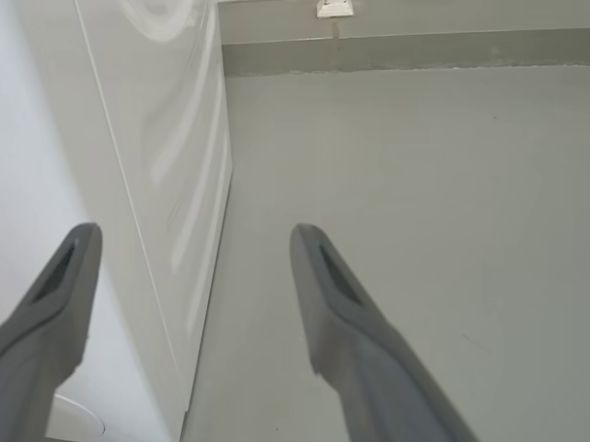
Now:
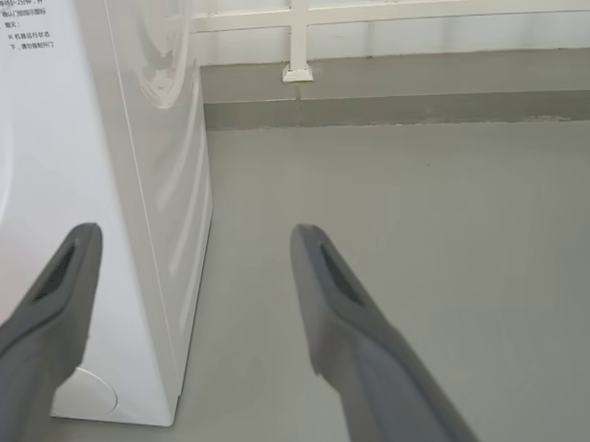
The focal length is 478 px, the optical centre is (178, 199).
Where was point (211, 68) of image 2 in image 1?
[232, 4]
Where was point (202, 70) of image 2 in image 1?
[221, 6]
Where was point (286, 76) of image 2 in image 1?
[321, 10]
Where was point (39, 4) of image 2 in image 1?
out of view
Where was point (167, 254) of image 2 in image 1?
[167, 243]
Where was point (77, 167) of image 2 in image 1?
[0, 132]
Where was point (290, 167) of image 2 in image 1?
[324, 120]
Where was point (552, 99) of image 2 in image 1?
out of view
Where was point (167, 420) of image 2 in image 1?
out of view
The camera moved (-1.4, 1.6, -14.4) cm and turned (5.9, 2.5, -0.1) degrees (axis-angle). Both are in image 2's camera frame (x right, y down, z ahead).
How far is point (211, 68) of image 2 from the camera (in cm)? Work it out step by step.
Match in image 1: (232, 4)
Lens distortion: small
Without the rotation = (232, 4) rotated by (-5.9, -2.5, 0.1) degrees = (210, 60)
Parallax in y = 60 - 68 = -8 px, too small to triangulate
Depth by eye ≈ 136.9 cm
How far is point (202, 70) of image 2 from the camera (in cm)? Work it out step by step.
Match in image 1: (221, 6)
Lens distortion: small
Without the rotation = (221, 6) rotated by (-5.9, -2.5, 0.1) degrees = (199, 62)
Parallax in y = 62 - 70 = -8 px, too small to triangulate
Depth by eye ≈ 137.2 cm
